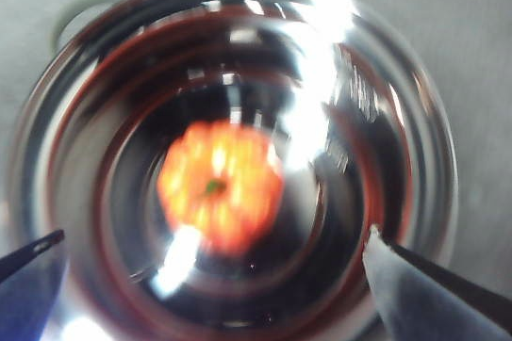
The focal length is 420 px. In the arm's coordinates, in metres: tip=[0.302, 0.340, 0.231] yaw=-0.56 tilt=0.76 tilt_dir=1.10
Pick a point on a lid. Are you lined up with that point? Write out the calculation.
Lid: at (272, 55)
Spot straight below the gripper: (234, 289)
Gap right in the picture ≈ 0.027 m
Gap up in the picture ≈ 0.142 m
Picture right, in the arm's axes = (cos(yaw), sin(yaw)) = (cos(-0.56), sin(-0.56)) = (0.847, -0.531)
Picture up, in the arm's axes = (-sin(yaw), cos(yaw)) = (0.531, 0.847)
Move = gap right × picture right + gap up × picture up = 0.027 × (0.847, -0.531) + 0.142 × (0.531, 0.847) = (0.098, 0.106) m
New position = tip + move = (0.302, 0.340) + (0.098, 0.106) = (0.400, 0.446) m
Length of the move = √(0.098² + 0.106²) = 0.144 m
Lined up (within 0.02 m)? 0.144 ≥ 0.02, so no
